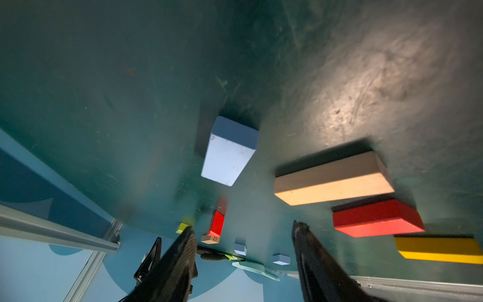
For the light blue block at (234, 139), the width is 28 mm.
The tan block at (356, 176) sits 100 mm from the camera.
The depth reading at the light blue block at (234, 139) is 102 mm.
